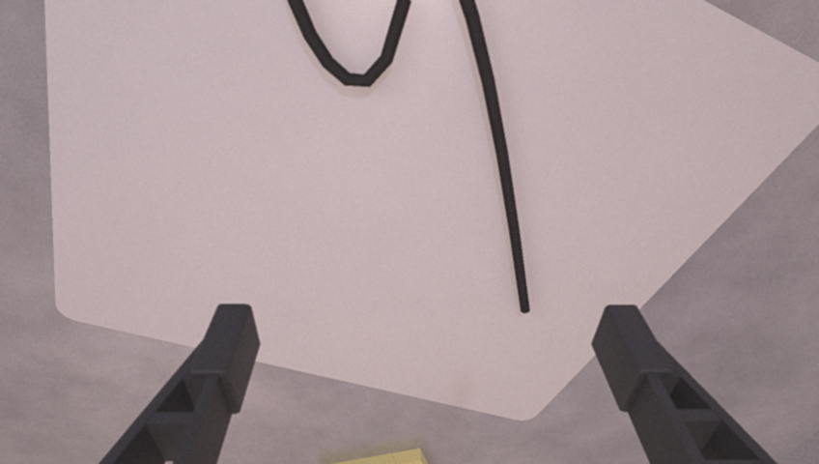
Of point x=143, y=358 and point x=576, y=324, the one with less distance to the fingertips is point x=576, y=324.
Distance from the claw tips to point x=735, y=35 is estimated at 0.17 meters.
